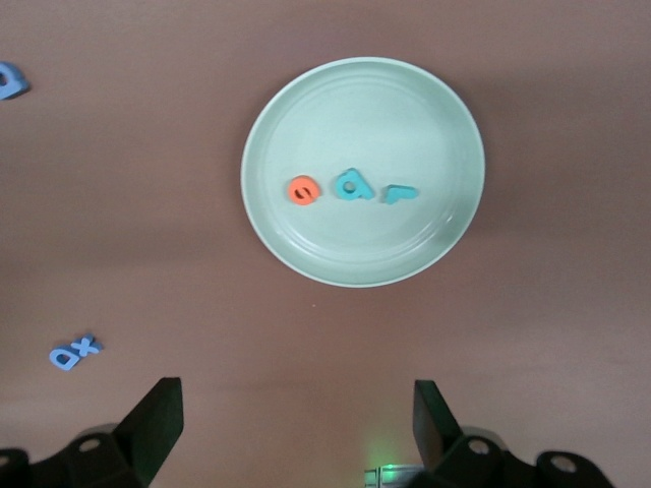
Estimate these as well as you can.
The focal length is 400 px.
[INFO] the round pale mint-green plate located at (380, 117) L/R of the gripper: Right.
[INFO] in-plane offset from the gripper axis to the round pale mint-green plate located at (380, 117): Right by 0.055m, up by 0.144m.
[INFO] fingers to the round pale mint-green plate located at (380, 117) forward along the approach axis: 0.169m.
